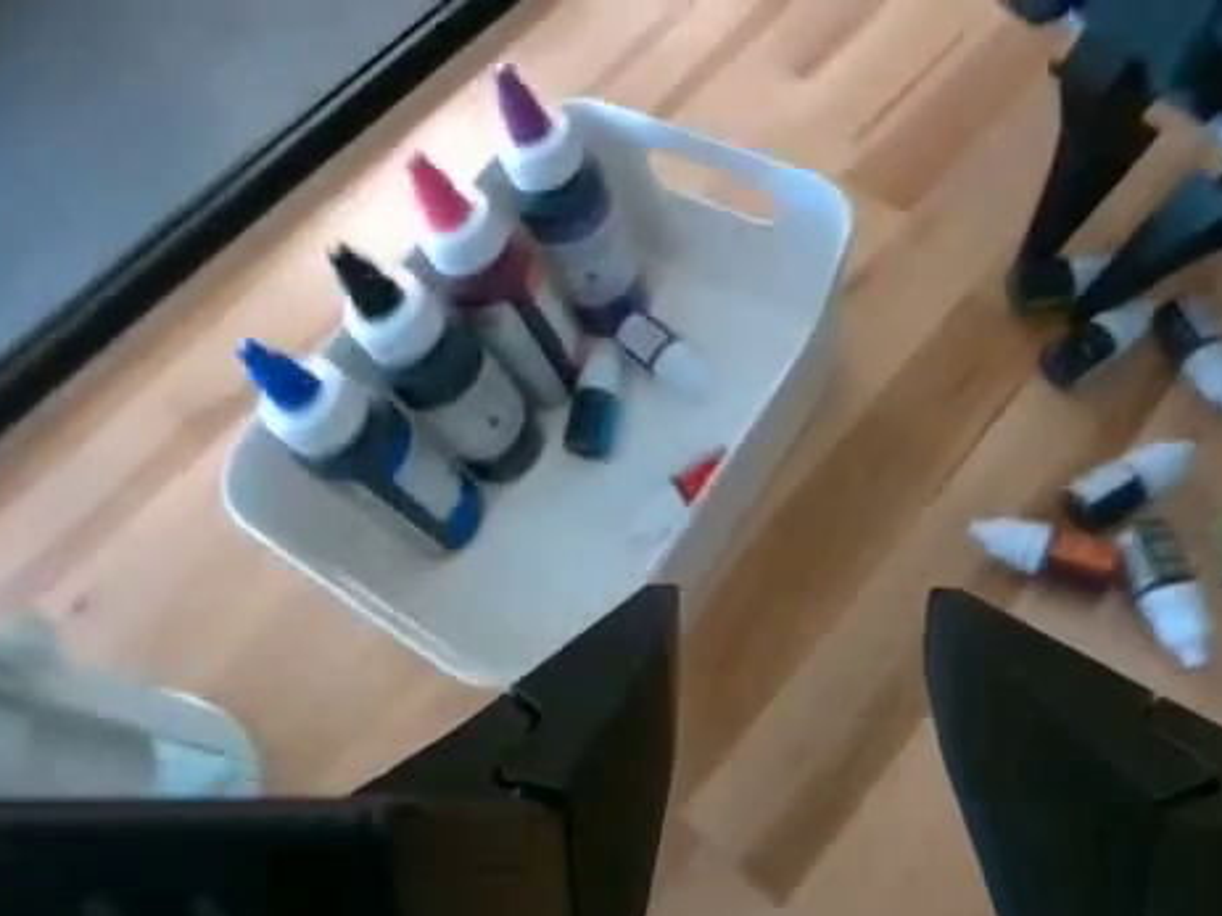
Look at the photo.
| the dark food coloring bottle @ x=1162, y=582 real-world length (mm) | 51 |
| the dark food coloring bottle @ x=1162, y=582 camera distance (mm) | 282 |
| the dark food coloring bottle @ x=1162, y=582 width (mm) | 20 |
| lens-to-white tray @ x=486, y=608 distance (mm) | 329 |
